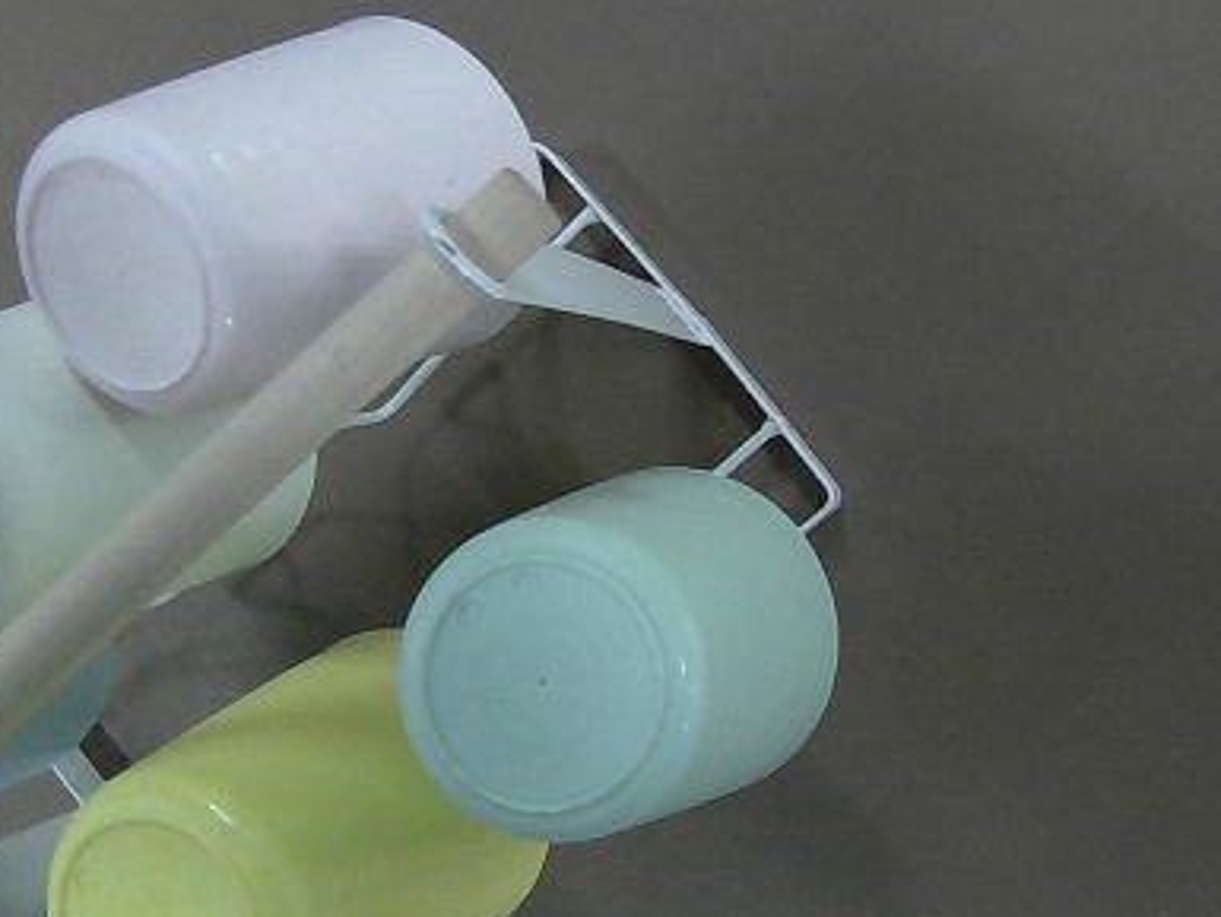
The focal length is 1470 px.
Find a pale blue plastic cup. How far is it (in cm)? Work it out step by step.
Position in the image: (613, 655)
Endpoints: (560, 498), (674, 811)
Span in the image = √((674 − 560)² + (811 − 498)²) = 333 px
Real span ≈ 5.9 cm
Depth = focal length × real span / span in the image = 1470 × 5.9 / 333 = 26.0 cm
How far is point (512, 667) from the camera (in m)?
0.26
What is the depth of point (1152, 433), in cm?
39.7
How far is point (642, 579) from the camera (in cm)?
25.3
